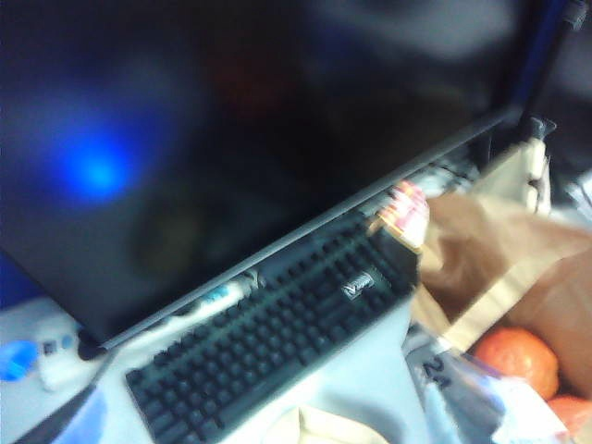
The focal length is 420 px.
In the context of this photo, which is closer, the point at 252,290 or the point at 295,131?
the point at 295,131

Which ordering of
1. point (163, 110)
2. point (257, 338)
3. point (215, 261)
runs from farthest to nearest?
point (257, 338) → point (215, 261) → point (163, 110)

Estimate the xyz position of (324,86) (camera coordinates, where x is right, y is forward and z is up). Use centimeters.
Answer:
(1.8, 37.0, 12.0)

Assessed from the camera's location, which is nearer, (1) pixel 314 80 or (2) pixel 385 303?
(1) pixel 314 80

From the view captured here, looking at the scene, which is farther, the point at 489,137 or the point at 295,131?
the point at 489,137

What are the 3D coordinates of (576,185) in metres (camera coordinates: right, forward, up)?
(0.441, 0.681, 0.061)

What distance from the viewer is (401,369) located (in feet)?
1.81

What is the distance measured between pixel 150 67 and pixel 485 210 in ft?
0.93

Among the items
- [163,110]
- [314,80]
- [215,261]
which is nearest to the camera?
[163,110]

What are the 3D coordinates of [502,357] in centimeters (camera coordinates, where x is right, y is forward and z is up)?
(19.6, 41.6, -13.3)

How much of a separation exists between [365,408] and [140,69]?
456 millimetres

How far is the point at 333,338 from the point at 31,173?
399 millimetres

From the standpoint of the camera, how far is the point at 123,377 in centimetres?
56.9

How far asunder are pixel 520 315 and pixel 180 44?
40.9 centimetres

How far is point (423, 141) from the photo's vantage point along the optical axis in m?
0.55

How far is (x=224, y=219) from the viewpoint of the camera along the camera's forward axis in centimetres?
41.3

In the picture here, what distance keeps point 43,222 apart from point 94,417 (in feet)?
0.84

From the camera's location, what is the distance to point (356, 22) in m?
0.34

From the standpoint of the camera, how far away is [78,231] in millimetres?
321

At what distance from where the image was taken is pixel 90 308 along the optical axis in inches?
15.33

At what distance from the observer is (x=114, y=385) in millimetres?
564

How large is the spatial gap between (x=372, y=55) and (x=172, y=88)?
188mm

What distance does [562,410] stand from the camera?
0.38 m
